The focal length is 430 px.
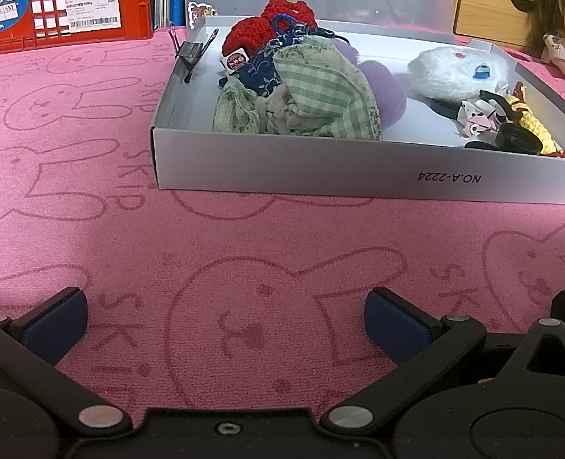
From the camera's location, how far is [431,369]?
0.075m

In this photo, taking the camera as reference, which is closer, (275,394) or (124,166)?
(275,394)

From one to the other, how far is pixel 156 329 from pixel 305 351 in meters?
0.054

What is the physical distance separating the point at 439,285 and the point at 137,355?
4.92 inches

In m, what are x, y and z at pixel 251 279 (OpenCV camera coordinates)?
(-0.012, 0.020, 0.170)

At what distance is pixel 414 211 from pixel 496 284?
2.24 inches

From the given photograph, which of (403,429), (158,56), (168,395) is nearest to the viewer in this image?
(403,429)

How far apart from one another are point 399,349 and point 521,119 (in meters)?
0.233

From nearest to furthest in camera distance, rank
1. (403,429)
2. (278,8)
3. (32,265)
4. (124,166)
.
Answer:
(403,429) < (32,265) < (124,166) < (278,8)

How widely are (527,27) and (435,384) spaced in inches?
23.68

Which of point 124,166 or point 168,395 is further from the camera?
point 124,166

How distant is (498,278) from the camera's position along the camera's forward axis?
0.180 meters

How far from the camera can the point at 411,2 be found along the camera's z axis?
1.428 ft

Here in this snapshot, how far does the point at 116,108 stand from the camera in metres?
0.270

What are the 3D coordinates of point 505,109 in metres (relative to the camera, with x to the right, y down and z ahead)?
(0.157, -0.078, 0.258)

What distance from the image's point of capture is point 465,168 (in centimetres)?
20.1

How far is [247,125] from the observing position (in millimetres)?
200

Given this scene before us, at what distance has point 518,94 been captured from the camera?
1.015 ft

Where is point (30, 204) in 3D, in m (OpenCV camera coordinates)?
(-0.127, -0.011, 0.189)

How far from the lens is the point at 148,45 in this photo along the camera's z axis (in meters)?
0.378

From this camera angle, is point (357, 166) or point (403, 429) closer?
point (403, 429)

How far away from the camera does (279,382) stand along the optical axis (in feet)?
0.452

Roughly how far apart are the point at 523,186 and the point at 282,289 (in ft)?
0.484
